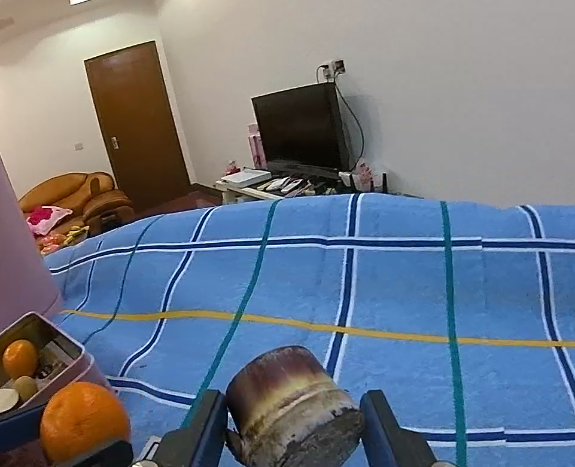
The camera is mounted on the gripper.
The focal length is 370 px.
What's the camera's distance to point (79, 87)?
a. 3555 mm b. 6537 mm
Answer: a.
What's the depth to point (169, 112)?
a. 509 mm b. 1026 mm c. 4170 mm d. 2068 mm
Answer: c.
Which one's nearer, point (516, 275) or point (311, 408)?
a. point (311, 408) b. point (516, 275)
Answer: a.
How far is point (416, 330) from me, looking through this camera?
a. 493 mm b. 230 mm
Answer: b.
